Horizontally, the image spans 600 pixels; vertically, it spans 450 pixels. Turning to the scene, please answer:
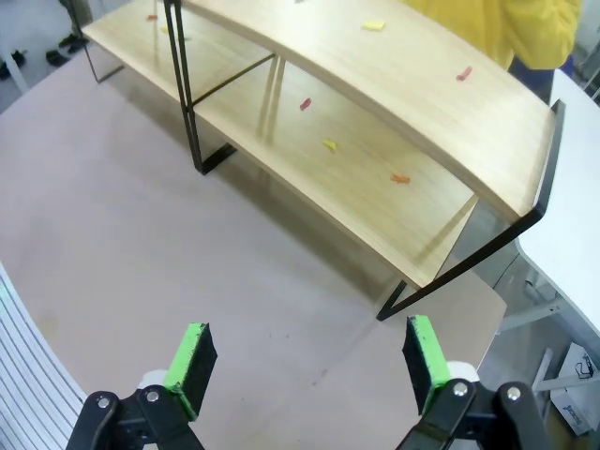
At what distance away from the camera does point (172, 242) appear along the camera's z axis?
1.745 ft

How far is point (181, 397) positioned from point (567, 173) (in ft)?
3.43

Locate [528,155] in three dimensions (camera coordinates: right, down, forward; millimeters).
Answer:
(201, -68, 247)

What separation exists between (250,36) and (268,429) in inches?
19.27

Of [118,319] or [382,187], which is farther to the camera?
[118,319]

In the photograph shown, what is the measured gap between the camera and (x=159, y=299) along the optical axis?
1.609ft

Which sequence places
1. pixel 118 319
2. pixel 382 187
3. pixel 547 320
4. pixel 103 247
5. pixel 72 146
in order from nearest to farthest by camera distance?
pixel 382 187 < pixel 118 319 < pixel 103 247 < pixel 72 146 < pixel 547 320

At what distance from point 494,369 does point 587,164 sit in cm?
98.4

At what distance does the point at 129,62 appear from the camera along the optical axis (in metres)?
0.49

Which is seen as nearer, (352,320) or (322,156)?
(322,156)

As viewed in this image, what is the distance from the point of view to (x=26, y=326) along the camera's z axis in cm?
52.6

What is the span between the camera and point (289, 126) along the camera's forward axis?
17.82 inches

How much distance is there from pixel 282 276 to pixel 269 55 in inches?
14.48

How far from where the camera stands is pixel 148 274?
0.51 meters

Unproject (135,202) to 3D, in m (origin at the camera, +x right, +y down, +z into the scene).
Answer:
(-0.291, -0.053, 0.554)

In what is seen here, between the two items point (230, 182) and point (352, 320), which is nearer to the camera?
point (352, 320)

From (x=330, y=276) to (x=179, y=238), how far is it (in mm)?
254

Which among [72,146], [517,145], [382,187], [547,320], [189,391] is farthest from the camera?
[547,320]

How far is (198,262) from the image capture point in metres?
0.52

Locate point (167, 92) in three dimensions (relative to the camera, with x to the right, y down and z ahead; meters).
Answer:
(-0.202, -0.213, 0.462)

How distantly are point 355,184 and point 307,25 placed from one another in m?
0.21

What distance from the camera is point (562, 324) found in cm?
141.4

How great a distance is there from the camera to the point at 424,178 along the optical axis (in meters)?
0.44
